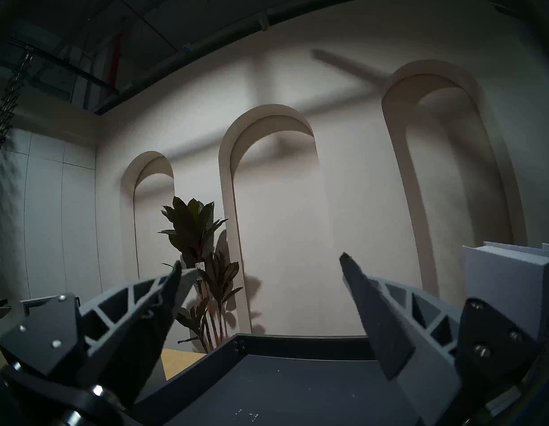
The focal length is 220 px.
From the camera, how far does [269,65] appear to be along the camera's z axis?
1715 millimetres

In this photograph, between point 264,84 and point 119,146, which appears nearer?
point 264,84

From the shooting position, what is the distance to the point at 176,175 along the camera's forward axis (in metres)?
1.916

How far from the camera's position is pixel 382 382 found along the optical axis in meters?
0.338

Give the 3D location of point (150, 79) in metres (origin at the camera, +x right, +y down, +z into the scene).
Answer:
(-1.415, -1.524, 2.208)

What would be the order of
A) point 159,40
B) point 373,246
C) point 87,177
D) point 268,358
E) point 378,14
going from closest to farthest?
point 268,358 < point 373,246 < point 378,14 < point 87,177 < point 159,40

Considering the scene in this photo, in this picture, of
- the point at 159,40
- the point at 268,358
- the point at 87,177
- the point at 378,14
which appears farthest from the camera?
the point at 159,40

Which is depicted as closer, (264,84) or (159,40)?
(264,84)

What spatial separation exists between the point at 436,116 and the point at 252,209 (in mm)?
1618

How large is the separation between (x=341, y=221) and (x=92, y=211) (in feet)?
8.595

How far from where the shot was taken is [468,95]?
4.479 feet

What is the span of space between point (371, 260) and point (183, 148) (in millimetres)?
1791

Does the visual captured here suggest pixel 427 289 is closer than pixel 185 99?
Yes

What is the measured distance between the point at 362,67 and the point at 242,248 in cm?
170.5

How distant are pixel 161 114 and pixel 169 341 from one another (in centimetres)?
230.4

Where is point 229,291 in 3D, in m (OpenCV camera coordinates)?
(-0.350, 0.607, 1.651)

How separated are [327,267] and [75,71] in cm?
283.8

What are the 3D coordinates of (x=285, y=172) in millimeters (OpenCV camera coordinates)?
(93, -333, 1794)

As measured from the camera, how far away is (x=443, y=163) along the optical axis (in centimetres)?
141.9

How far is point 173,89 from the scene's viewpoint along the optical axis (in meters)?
2.045

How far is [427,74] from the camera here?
4.853 feet

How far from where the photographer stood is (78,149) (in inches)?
82.74

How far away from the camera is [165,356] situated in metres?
0.697
